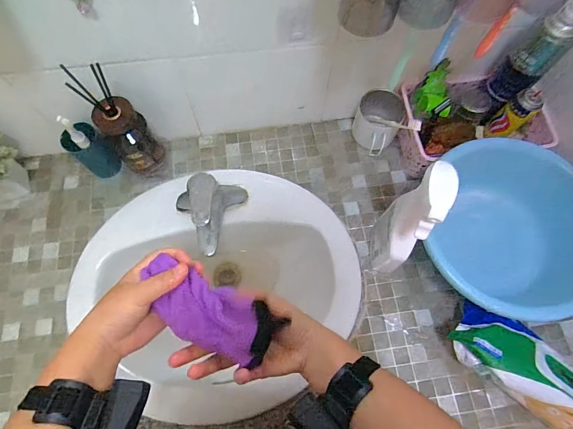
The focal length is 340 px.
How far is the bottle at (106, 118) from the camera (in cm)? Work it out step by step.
Edge pixels: (62, 64), (153, 172)
Real span ≈ 24.0 cm
Span in the image = √((153 - 62)² + (172 - 64)²) = 141 px
Distance from the camera = focal length · real span / span in the image = 340 · 24.0 / 141 = 57.9 cm
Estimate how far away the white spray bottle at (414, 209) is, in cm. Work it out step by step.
Edge pixels: (456, 171), (370, 262)
Real span ≈ 18.5 cm
Span in the image = √((456 - 370)² + (262 - 171)²) = 125 px
Distance from the camera = focal length · real span / span in the image = 340 · 18.5 / 125 = 50.3 cm
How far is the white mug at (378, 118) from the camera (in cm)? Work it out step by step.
Edge pixels: (392, 90), (362, 148)
Real span ≈ 12.3 cm
Span in the image = √((392 - 362)² + (148 - 90)²) = 65 px
Distance from the camera = focal length · real span / span in the image = 340 · 12.3 / 65 = 64.3 cm
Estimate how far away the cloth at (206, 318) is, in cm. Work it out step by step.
Edge pixels: (140, 276), (271, 341)
Real span ≈ 15.7 cm
Span in the image = √((271 - 140)² + (341 - 276)²) = 146 px
Distance from the camera = focal length · real span / span in the image = 340 · 15.7 / 146 = 36.6 cm
